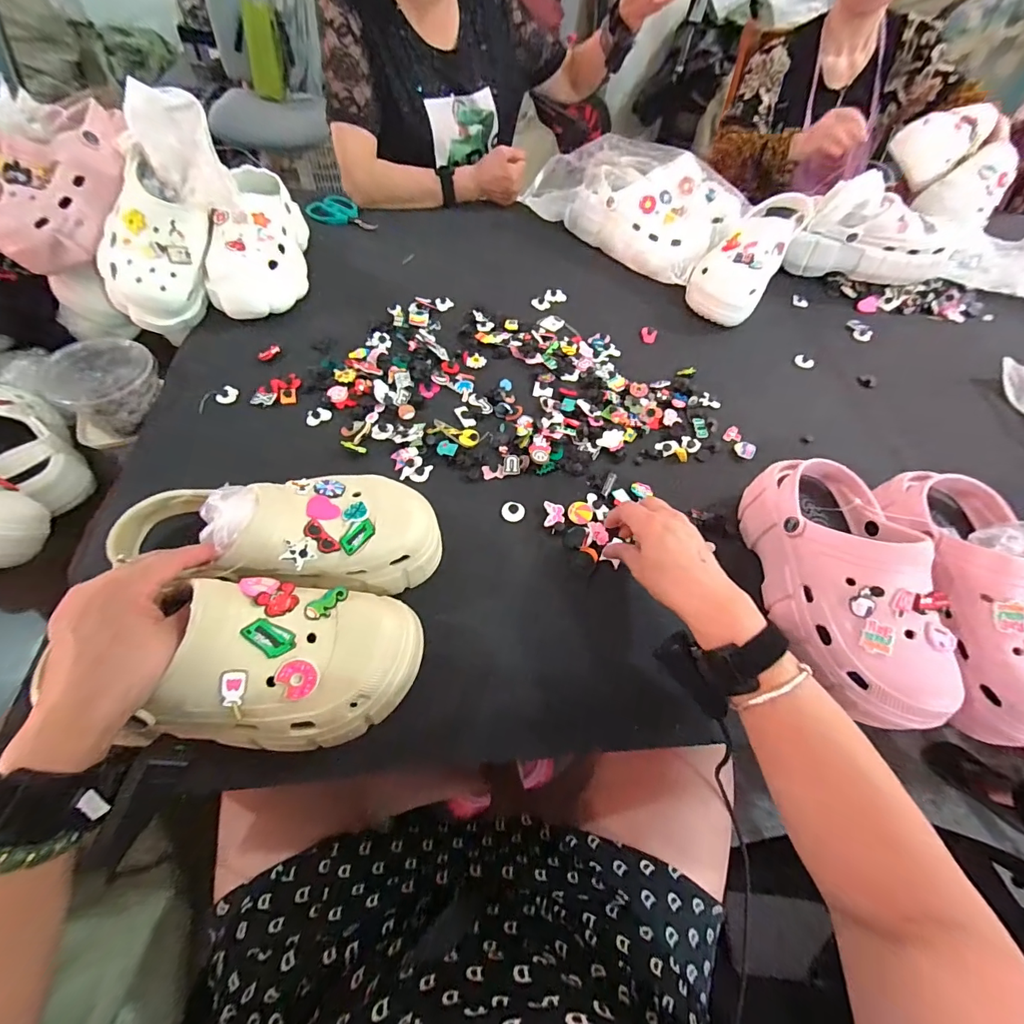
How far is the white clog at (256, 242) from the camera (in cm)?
64.8
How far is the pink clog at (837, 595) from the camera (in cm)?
41.8
